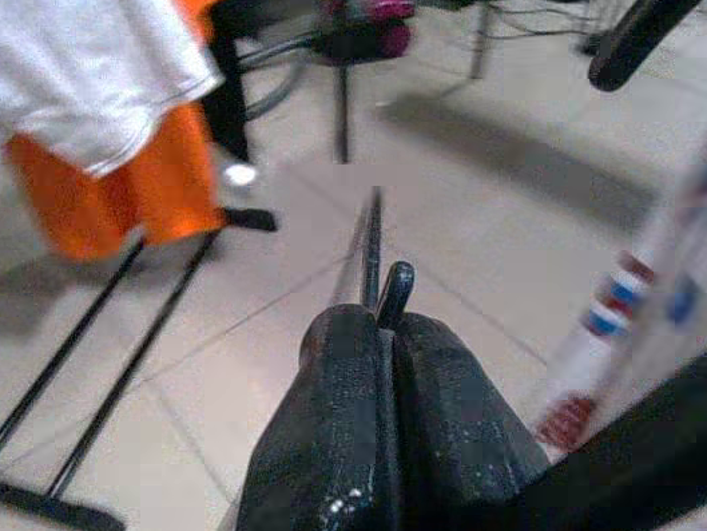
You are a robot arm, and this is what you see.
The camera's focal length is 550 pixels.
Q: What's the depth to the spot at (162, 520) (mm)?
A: ~766 mm
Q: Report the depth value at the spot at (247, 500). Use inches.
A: ~2.4 in
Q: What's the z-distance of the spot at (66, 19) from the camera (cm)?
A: ~59.9 cm
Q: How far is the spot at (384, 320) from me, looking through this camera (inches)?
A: ~3.7 in
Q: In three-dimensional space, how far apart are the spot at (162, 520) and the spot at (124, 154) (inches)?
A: ~20.3 in
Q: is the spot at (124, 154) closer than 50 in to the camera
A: yes
